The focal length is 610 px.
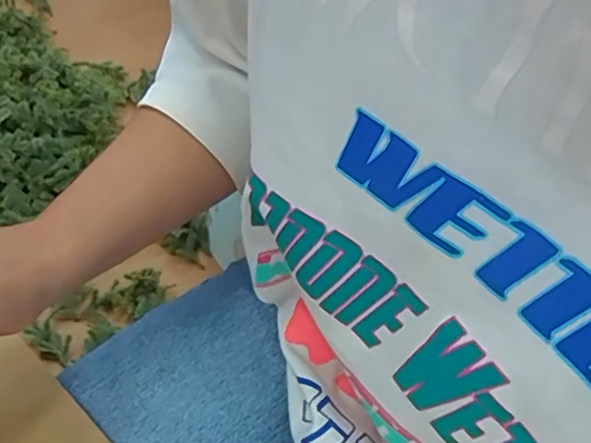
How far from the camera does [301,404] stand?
345mm

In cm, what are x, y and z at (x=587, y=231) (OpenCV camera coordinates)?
(9.2, 0.4, 21.1)

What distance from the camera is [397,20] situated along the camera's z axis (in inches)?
9.37

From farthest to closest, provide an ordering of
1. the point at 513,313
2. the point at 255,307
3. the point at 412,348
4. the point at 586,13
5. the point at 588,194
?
the point at 255,307 → the point at 412,348 → the point at 513,313 → the point at 588,194 → the point at 586,13

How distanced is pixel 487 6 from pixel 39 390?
32.3cm

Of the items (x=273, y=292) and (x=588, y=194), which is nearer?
(x=588, y=194)

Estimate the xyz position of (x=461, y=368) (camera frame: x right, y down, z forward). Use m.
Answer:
(0.064, 0.058, 0.245)

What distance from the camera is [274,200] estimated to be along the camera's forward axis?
28.9 cm

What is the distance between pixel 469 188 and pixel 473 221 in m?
0.012

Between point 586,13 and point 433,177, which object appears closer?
point 586,13

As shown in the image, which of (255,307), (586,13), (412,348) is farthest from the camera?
(255,307)

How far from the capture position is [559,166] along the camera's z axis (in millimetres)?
214

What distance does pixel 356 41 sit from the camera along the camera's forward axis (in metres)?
0.249

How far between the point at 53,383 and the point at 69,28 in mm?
1313

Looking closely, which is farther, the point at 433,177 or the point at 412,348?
the point at 412,348

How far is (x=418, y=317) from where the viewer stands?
0.862 feet

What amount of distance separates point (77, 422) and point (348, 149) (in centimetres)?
24.3

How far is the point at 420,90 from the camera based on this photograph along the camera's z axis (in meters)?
0.239

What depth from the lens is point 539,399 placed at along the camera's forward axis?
219 millimetres

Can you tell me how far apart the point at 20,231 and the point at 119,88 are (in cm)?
86.0

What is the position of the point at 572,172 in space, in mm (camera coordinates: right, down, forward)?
(87, -14, 211)

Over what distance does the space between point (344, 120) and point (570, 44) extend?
8.8 centimetres

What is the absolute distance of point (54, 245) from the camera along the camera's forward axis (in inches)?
11.74
